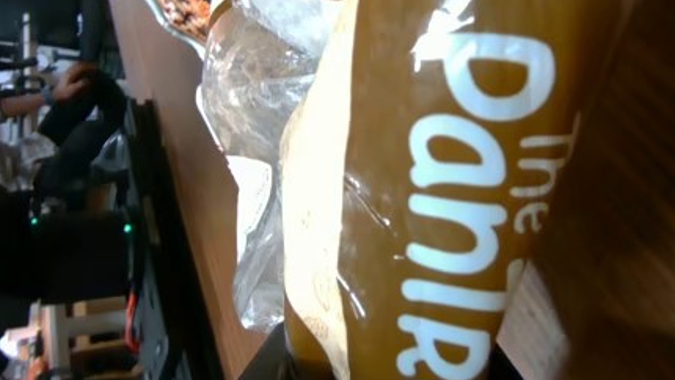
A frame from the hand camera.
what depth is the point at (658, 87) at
9.9 centimeters
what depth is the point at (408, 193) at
6.3 centimeters
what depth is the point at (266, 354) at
8.1 centimeters
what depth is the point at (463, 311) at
6.3 centimeters
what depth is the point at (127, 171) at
43.5 centimeters
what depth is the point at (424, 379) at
6.8 centimeters
